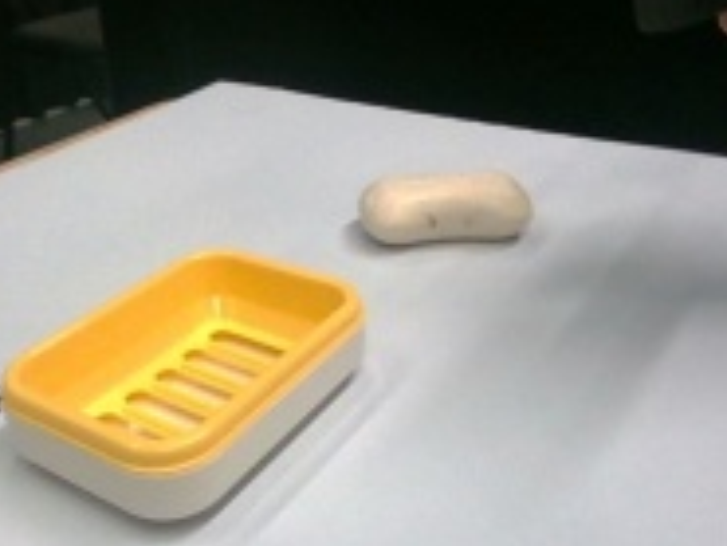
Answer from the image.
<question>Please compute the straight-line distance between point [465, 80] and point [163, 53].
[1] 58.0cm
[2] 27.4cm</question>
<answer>[1] 58.0cm</answer>
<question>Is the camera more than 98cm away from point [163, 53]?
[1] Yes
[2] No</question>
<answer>[1] Yes</answer>
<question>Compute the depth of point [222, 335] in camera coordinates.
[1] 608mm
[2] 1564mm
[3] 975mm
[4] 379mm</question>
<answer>[4] 379mm</answer>
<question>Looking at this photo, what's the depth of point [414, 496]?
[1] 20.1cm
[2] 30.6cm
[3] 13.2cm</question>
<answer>[2] 30.6cm</answer>
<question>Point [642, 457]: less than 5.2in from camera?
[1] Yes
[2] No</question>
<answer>[2] No</answer>
